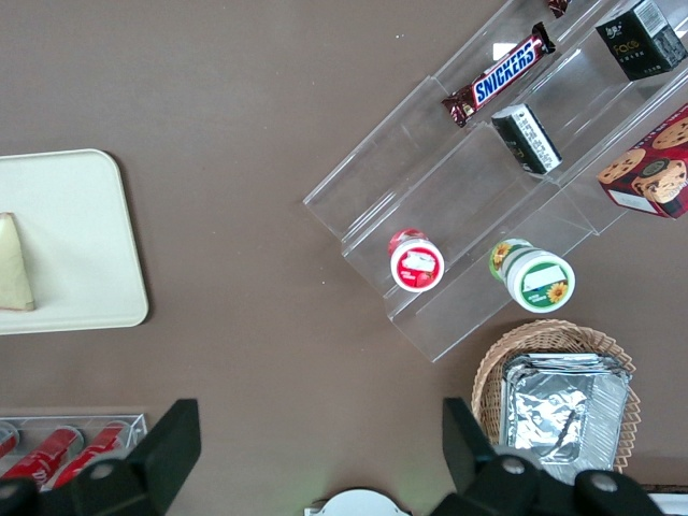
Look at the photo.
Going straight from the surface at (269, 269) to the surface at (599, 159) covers 17.8 in.
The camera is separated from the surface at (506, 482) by 3.7 in.
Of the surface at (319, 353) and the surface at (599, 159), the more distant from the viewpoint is the surface at (319, 353).
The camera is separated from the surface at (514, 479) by 3.8 in.
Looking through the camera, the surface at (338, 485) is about 27.5 in away.
